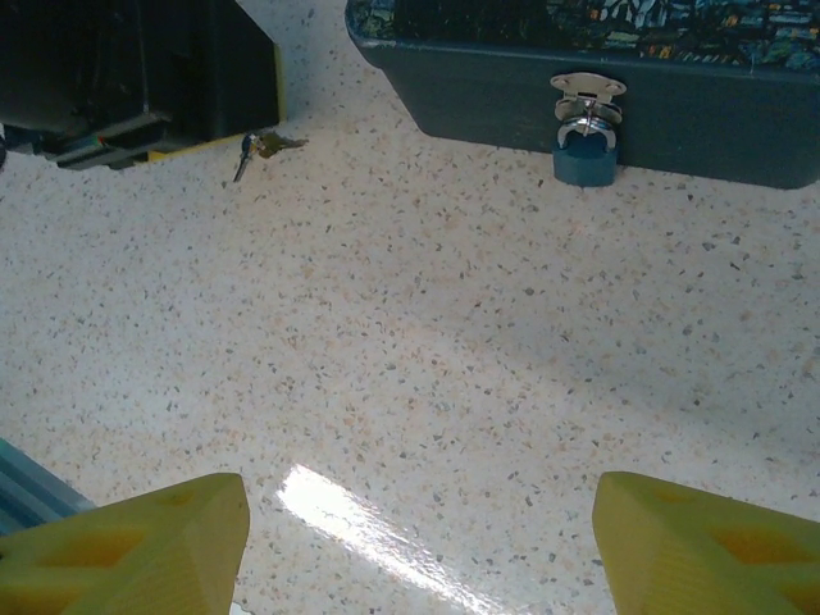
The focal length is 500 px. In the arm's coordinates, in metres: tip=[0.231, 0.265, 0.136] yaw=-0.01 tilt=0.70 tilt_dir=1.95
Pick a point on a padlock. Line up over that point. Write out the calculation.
Padlock: at (586, 159)
Going straight down, the gripper lands at: (511, 445)
Error right in the image ≈ 0.037 m
Error up in the image ≈ 0.108 m
Image right, in the arm's axes = (cos(yaw), sin(yaw)) = (cos(-0.01), sin(-0.01)) = (1.000, -0.010)
Image up, in the arm's axes = (-sin(yaw), cos(yaw)) = (0.010, 1.000)
Move = error right * image right + error up * image up = 0.037 * (1.000, -0.010) + 0.108 * (0.010, 1.000) = (0.038, 0.108) m
New position = tip + move = (0.231, 0.265) + (0.038, 0.108) = (0.269, 0.373) m
Length of the move = sqrt(0.038^2 + 0.108^2) = 0.114 m
Lined up to begin with (within 0.02 m)? 0.114 >= 0.02, so no
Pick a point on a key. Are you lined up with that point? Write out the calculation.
Key: at (272, 145)
Going straight down, the gripper lands at: (511, 445)
Error right in the image ≈ -0.120 m
Error up in the image ≈ 0.155 m
Image right, in the arm's axes = (cos(yaw), sin(yaw)) = (cos(-0.01), sin(-0.01)) = (1.000, -0.010)
Image up, in the arm's axes = (-sin(yaw), cos(yaw)) = (0.010, 1.000)
Move = error right * image right + error up * image up = -0.120 * (1.000, -0.010) + 0.155 * (0.010, 1.000) = (-0.118, 0.156) m
New position = tip + move = (0.231, 0.265) + (-0.118, 0.156) = (0.113, 0.421) m
Length of the move = sqrt((-0.118)^2 + 0.156^2) = 0.196 m
Lined up (within 0.02 m)? 0.196 >= 0.02, so no
